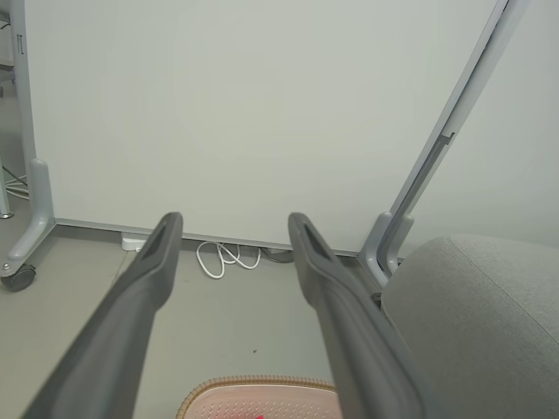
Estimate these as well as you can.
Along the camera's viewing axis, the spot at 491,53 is 27.2 in out.
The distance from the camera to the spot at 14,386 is 16.7 in.
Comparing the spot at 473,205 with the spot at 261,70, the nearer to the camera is the spot at 261,70.
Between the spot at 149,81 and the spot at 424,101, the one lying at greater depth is the spot at 424,101.
